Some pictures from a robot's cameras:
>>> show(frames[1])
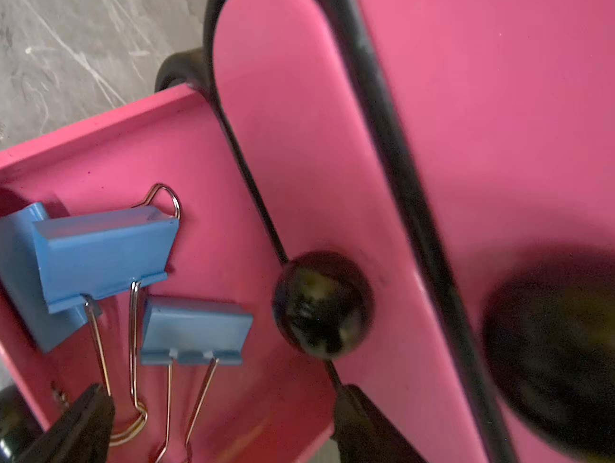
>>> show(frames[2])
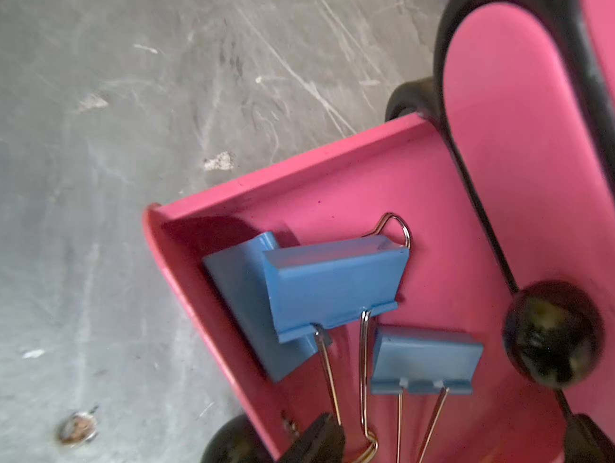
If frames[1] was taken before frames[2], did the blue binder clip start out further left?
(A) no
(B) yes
B
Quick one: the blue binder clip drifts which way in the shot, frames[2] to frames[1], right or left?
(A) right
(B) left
B
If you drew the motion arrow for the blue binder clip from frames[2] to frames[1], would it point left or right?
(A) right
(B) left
B
